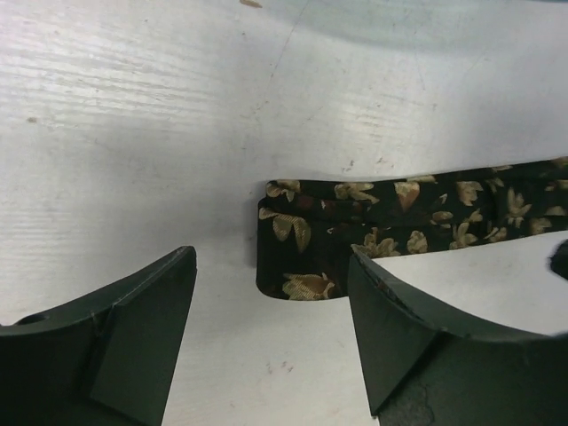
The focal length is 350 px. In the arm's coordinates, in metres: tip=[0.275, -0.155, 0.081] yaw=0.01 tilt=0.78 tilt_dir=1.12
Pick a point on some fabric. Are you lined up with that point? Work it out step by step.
Fabric: at (312, 221)
Where the gripper would land if it went straight down: (229, 223)
Gap right in the picture: about 0.034 m
Gap up in the picture: about 0.008 m
Picture right, in the arm's axes = (cos(yaw), sin(yaw)) = (cos(0.01), sin(0.01)) = (1.000, 0.010)
Picture up, in the arm's axes = (-sin(yaw), cos(yaw)) = (-0.010, 1.000)
Move = gap right * picture right + gap up * picture up = 0.034 * (1.000, 0.010) + 0.008 * (-0.010, 1.000) = (0.034, 0.008) m
Goal = tip + move = (0.275, -0.155) + (0.034, 0.008) = (0.309, -0.147) m
Distance to move = sqrt(0.034^2 + 0.008^2) = 0.035 m
Lined up (within 0.02 m)? 0.035 >= 0.02, so no
